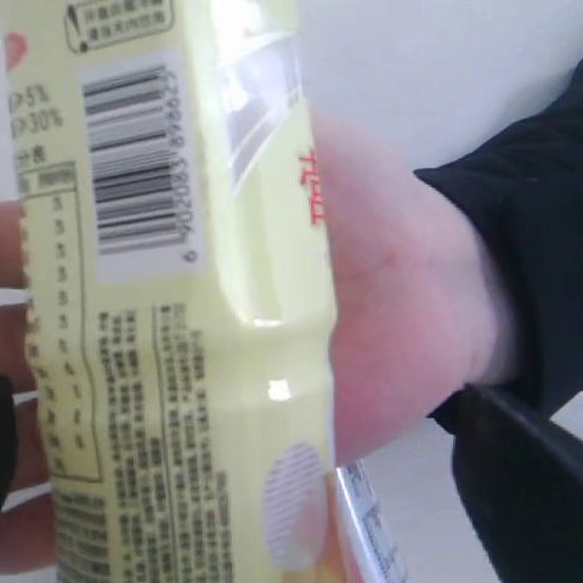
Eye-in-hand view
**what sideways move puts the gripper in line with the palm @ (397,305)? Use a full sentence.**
I need to move sideways to line up with the palm @ (397,305), and the move is 3.3 centimeters right.

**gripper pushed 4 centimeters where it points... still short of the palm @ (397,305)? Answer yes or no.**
No.

